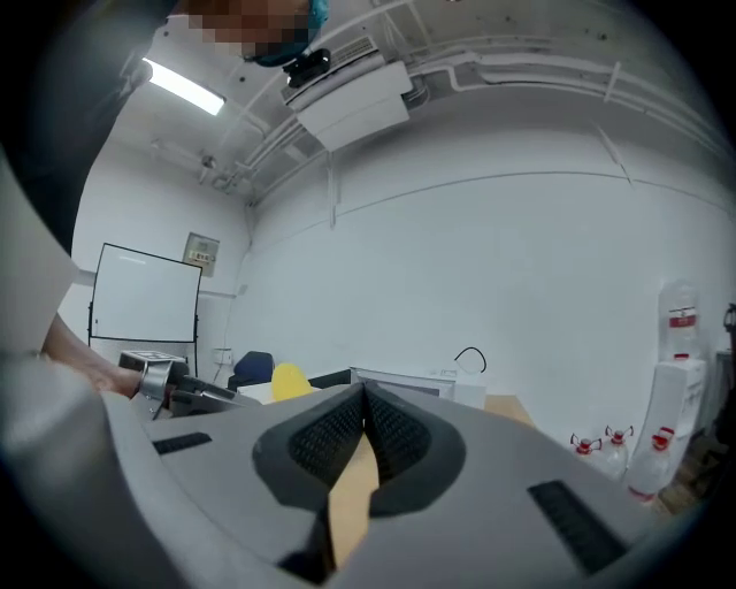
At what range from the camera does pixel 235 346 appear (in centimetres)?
206.0

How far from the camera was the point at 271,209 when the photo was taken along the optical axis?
6.818 feet

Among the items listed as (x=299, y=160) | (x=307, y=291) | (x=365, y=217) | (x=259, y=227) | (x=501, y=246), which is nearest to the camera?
(x=501, y=246)

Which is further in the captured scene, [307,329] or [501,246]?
[307,329]

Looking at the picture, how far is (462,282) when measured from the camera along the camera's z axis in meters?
0.893

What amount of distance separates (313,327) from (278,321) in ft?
1.640

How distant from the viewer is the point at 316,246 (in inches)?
58.67

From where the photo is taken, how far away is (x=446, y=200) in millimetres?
992

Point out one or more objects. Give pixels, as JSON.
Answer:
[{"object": "white air conditioner", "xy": [351, 98]}, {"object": "whiteboard", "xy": [143, 297]}]

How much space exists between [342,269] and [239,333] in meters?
1.851

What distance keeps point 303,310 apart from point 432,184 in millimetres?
1417

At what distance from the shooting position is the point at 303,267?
153.6 centimetres

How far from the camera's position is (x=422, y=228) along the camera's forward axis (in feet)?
3.443

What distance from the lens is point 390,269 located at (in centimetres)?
111.6

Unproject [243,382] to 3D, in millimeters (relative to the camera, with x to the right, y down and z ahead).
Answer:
(-1041, 733, 1176)

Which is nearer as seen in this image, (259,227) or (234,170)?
(234,170)

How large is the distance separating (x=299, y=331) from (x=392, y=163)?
1639mm

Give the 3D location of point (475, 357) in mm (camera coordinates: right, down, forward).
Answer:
(567, 329, 802)
